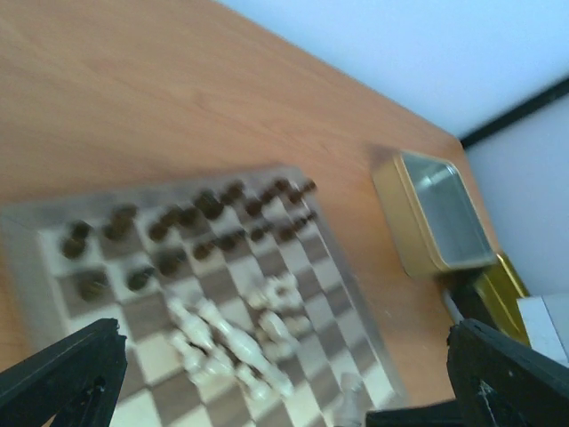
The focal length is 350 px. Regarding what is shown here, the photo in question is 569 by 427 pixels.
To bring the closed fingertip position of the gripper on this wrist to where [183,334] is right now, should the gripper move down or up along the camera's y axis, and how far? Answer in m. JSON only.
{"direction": "down", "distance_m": 0.050}

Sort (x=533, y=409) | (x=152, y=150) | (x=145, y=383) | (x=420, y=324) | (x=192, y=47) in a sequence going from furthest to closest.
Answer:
(x=420, y=324) → (x=192, y=47) → (x=152, y=150) → (x=145, y=383) → (x=533, y=409)

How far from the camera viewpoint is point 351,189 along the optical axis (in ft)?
1.637

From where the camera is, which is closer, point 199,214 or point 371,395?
point 199,214

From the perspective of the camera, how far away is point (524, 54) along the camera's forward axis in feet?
2.192

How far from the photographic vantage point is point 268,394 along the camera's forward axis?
0.273 m

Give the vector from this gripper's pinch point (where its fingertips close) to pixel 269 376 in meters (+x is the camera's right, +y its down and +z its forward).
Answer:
(-0.011, 0.091, 0.173)

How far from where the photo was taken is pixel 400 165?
0.502 m

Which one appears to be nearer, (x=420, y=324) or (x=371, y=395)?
(x=371, y=395)

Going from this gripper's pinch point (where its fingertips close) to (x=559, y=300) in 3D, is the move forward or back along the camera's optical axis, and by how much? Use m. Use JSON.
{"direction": "forward", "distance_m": 0.038}

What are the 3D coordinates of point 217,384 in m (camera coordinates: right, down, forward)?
(-0.047, 0.124, 0.253)

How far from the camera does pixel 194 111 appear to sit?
1.255 ft

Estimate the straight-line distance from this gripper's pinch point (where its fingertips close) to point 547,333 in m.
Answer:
0.103

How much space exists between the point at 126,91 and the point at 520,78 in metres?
0.778

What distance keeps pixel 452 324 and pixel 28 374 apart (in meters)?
0.557

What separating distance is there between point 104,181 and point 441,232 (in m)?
0.528

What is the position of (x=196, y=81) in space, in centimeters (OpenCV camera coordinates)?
(-9.9, -15.5, 40.3)

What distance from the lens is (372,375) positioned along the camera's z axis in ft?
1.135

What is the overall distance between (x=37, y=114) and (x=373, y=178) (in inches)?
16.90

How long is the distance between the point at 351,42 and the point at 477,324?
2.010 ft

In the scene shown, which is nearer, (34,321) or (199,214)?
(34,321)

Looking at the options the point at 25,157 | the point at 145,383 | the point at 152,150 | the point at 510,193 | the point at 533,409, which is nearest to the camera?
the point at 533,409

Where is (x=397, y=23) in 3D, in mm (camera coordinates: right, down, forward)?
(194, -319, 577)

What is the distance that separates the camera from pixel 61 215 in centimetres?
23.9

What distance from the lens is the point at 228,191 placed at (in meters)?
0.278

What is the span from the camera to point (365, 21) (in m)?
0.567

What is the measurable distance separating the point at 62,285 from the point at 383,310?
0.349m
